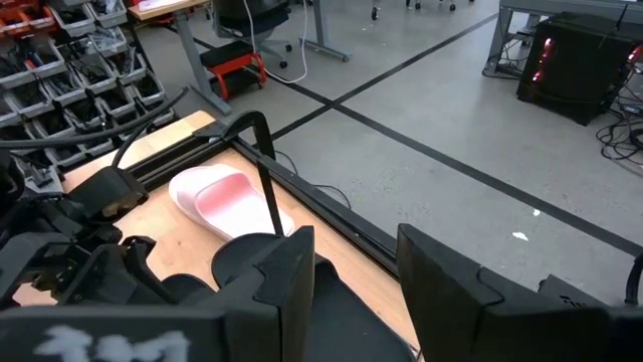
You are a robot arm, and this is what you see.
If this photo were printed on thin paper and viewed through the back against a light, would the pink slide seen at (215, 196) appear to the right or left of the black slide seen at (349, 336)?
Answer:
right
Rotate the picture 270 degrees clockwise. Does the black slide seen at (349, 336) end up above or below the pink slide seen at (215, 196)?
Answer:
above
